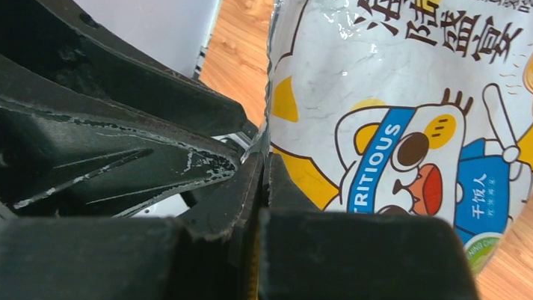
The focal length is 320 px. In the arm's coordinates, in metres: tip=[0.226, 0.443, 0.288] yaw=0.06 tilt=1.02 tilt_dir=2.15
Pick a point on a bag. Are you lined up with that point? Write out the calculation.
Bag: at (425, 31)
Where the gripper would land if lowered vertically: (261, 160)
Error right in the image ≈ 0.051 m
Error up in the image ≈ 0.064 m
Image right, in the arm's axes = (cos(yaw), sin(yaw)) = (cos(0.06), sin(0.06)) = (0.998, 0.060)
Image up, in the arm's axes = (-sin(yaw), cos(yaw)) = (-0.060, 0.998)
Move = error right × image right + error up × image up = 0.051 × (0.998, 0.060) + 0.064 × (-0.060, 0.998) = (0.047, 0.067) m
Goal = tip + move = (0.226, 0.443) + (0.047, 0.067) = (0.273, 0.510) m
Distance to move = √(0.047² + 0.067²) = 0.082 m
Lined up (within 0.02 m)? 0.082 ≥ 0.02, so no
